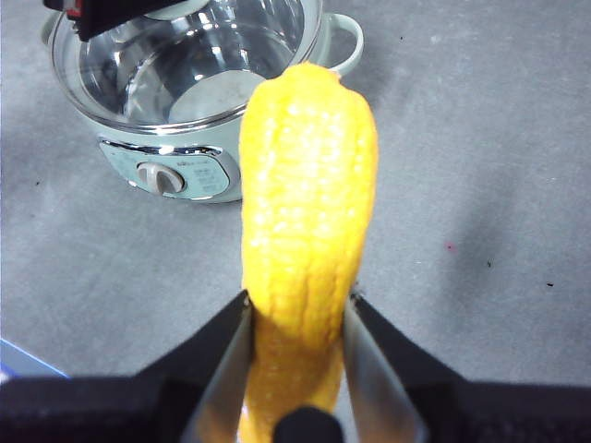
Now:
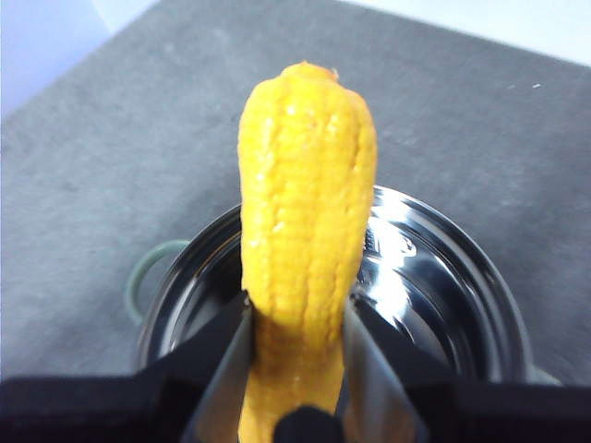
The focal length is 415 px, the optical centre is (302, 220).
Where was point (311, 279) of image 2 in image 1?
moved
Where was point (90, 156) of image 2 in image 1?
out of view
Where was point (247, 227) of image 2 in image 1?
moved
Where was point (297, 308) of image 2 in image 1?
moved
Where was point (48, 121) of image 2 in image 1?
out of view
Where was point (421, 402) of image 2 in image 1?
on the gripper
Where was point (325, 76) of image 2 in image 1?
moved
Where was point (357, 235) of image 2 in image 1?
moved
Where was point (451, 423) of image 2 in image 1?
on the gripper
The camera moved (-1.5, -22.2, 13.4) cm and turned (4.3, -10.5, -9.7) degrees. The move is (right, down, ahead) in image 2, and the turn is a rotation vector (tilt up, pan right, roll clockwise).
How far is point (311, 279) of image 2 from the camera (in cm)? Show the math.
In image 1: it moved, so can't triangulate
Estimated depth ≈ 11.5 cm
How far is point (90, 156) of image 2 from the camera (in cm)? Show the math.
In image 1: out of view, so can't triangulate
Estimated depth ≈ 56.1 cm
